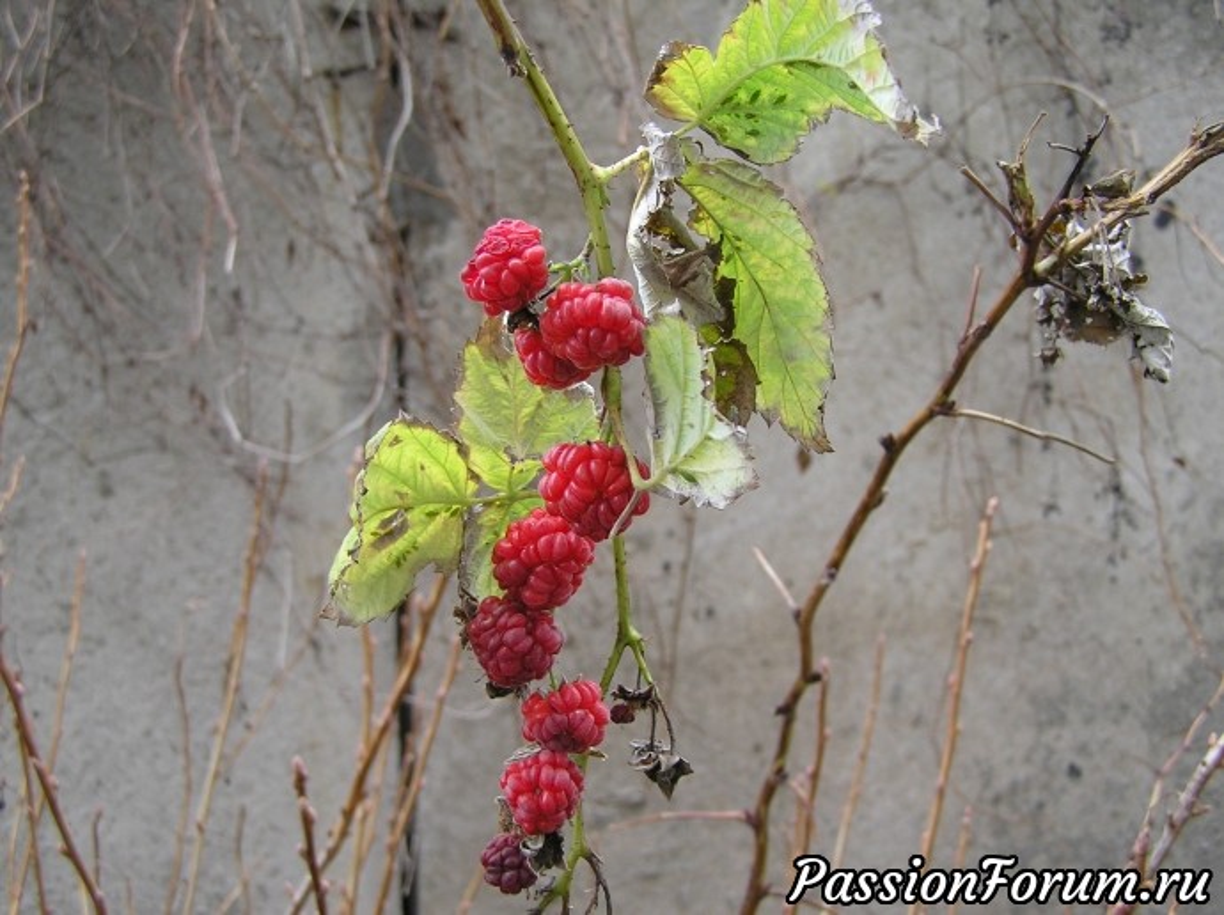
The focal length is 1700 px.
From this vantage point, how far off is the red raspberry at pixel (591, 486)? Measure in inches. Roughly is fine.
11 in
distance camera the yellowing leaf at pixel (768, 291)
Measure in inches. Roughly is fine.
12 in
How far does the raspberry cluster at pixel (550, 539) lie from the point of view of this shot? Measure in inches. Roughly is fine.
12 in
